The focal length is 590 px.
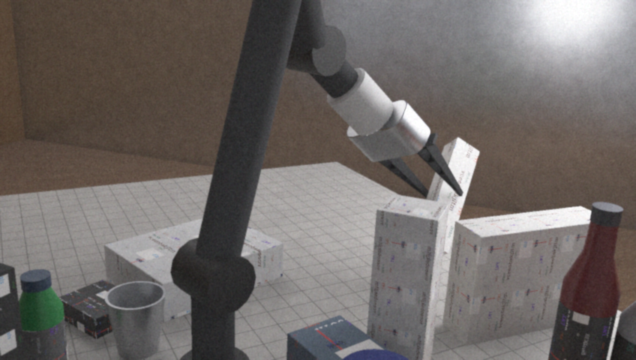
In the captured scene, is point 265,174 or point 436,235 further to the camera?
point 265,174

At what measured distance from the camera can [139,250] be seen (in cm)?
87.9

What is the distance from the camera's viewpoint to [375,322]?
0.678m

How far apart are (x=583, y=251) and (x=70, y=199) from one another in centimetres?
99.8

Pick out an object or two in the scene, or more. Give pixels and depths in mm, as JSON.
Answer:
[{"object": "cup", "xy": [136, 322], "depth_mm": 696}, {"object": "bottle", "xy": [589, 292], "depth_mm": 635}, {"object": "box", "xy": [511, 272], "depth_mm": 772}]

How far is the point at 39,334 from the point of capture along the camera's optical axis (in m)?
0.631

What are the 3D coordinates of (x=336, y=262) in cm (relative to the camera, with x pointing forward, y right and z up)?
(100.6, 3.1, -14.0)

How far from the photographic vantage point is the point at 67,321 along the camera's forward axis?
79.0cm

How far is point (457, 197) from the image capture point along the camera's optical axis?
92.0 cm

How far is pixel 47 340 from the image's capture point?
2.093 ft

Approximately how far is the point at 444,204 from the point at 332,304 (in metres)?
0.283

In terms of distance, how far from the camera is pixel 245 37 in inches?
23.43

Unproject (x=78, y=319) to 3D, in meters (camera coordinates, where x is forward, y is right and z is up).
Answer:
(0.772, -0.311, -0.182)

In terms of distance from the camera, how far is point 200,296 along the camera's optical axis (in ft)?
1.971

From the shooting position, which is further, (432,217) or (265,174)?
(265,174)

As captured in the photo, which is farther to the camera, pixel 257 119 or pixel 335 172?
pixel 335 172

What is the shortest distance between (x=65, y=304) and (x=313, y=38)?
473mm

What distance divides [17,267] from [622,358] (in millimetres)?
859
